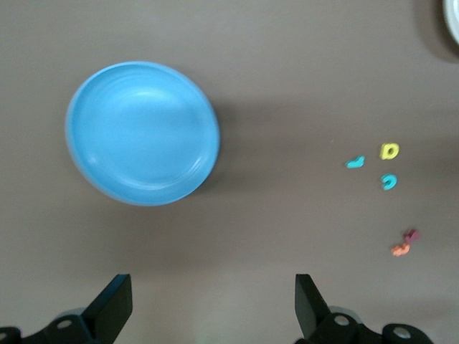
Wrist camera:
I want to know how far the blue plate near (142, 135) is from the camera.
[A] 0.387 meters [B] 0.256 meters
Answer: A
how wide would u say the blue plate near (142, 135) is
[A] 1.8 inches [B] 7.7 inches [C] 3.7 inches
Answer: B
